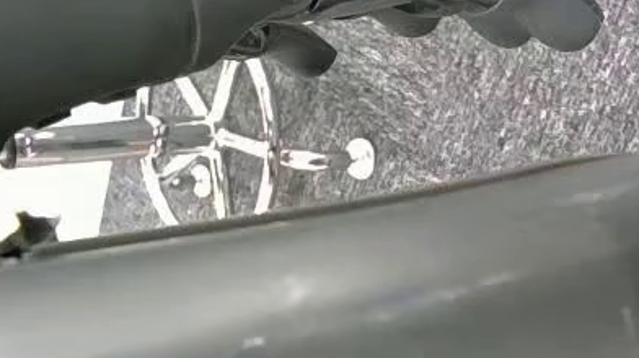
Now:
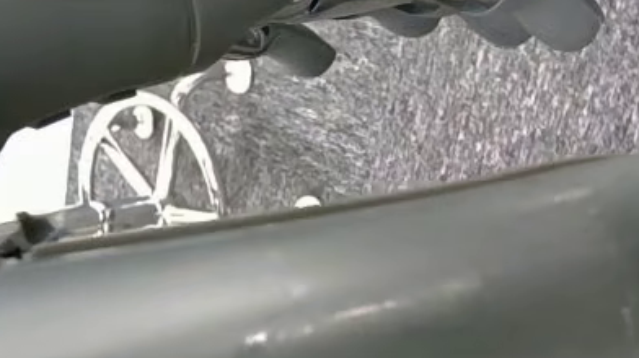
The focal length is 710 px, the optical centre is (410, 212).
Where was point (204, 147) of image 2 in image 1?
[263, 74]
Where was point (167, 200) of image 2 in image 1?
[221, 123]
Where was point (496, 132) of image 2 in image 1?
[563, 102]
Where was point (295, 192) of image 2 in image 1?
[349, 133]
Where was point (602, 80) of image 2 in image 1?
out of view
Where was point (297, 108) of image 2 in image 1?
[362, 47]
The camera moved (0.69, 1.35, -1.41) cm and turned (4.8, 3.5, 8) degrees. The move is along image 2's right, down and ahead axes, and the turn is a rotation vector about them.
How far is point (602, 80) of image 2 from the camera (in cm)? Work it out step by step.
In image 1: out of view, so can't triangulate
Estimated depth ~ 58.2 cm
